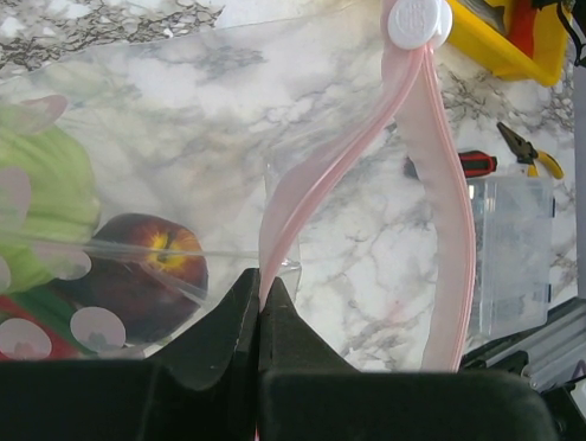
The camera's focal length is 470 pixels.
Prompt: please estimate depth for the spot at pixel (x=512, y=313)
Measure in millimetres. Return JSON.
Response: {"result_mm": 600}

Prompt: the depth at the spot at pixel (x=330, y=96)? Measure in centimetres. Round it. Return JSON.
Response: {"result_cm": 46}

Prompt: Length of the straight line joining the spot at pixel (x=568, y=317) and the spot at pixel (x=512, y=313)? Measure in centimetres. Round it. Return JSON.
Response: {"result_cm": 24}

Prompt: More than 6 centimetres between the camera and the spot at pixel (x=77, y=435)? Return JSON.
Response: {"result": false}

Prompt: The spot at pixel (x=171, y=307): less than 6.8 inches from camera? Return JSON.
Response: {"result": false}

